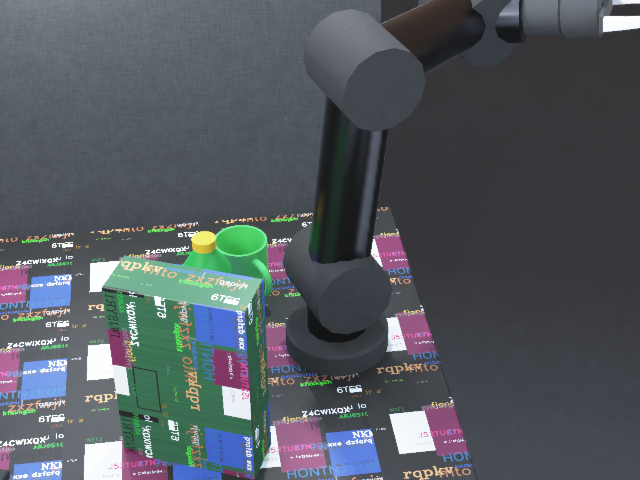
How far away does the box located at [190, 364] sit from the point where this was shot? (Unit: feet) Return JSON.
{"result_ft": 4.4}
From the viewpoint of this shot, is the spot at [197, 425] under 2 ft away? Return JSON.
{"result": false}
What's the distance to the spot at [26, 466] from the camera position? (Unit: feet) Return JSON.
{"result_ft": 4.8}
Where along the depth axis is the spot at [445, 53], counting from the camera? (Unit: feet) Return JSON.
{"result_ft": 4.9}
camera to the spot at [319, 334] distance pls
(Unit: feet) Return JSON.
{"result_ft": 5.2}
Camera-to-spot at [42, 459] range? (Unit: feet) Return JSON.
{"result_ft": 4.8}
